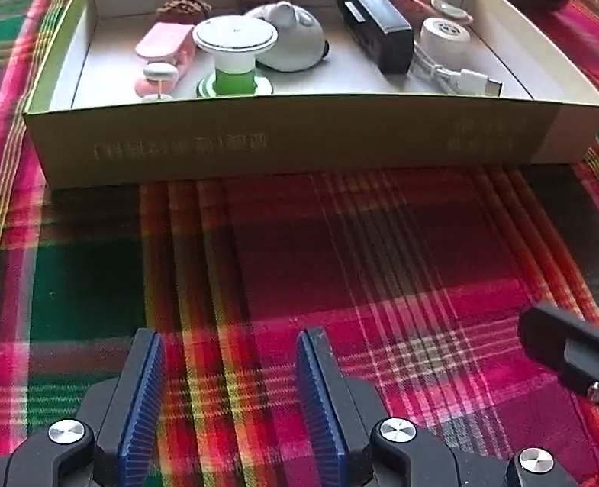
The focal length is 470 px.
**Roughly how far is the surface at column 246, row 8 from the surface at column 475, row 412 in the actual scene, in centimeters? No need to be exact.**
22 cm

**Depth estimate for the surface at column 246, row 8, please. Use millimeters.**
230 mm

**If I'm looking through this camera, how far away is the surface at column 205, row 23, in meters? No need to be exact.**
0.18 m

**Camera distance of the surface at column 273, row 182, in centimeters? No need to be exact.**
17 cm

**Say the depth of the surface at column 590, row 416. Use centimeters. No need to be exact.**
13 cm

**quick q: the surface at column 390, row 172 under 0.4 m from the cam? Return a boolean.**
true

